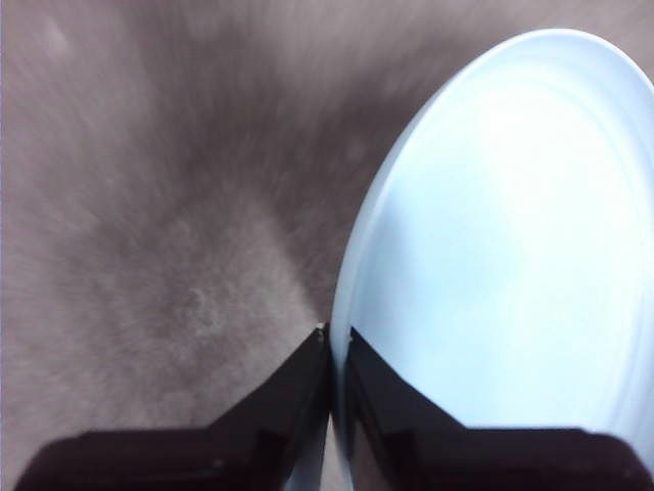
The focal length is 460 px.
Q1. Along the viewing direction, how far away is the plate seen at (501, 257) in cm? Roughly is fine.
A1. 18 centimetres

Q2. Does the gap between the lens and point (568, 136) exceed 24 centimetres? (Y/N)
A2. N

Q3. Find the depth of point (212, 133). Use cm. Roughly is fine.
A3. 23 centimetres

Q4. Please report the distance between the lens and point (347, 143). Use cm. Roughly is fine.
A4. 23 centimetres

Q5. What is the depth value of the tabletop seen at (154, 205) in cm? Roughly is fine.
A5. 23 centimetres

